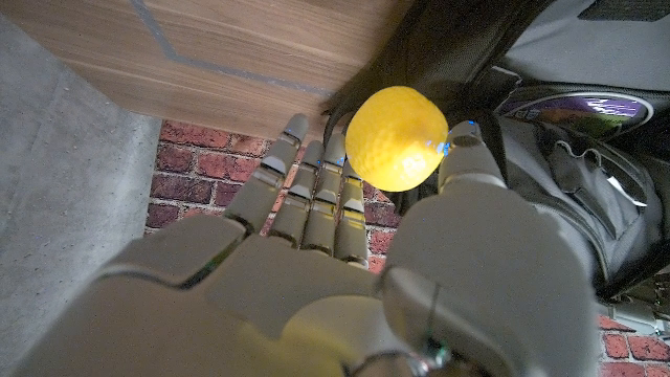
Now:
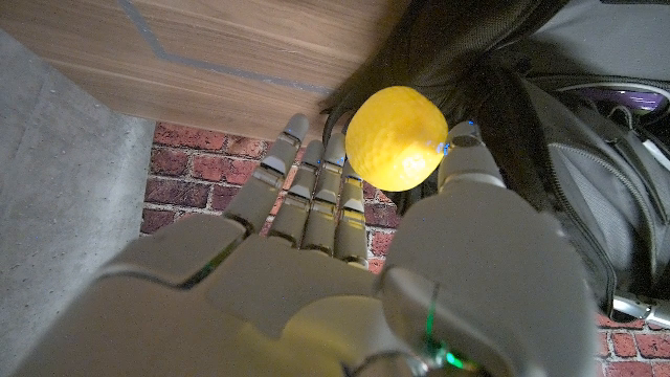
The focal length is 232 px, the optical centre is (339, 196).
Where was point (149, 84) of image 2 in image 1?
[158, 83]
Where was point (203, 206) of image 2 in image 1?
[207, 202]
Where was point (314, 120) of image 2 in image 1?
[315, 121]
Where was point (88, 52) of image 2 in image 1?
[102, 53]
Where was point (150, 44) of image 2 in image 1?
[161, 46]
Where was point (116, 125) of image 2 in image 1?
[124, 122]
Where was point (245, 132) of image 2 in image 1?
[249, 131]
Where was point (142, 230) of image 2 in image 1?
[148, 225]
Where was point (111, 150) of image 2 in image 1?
[119, 146]
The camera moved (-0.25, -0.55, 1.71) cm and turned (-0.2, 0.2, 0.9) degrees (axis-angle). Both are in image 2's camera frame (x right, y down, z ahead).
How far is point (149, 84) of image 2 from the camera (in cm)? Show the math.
Same point in image 1: (158, 83)
Lens distortion: small, but non-square pixels can throw off triangulation
Estimated depth: about 42.6 cm
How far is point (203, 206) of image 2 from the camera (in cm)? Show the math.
Same point in image 1: (207, 202)
Lens distortion: small
With the camera's turn undone = (207, 202) rotated by (0.2, -0.2, -0.9) degrees = (206, 203)
Shift in x = 206 - 203 = 3 px, too small to triangulate
Estimated depth: about 58.7 cm
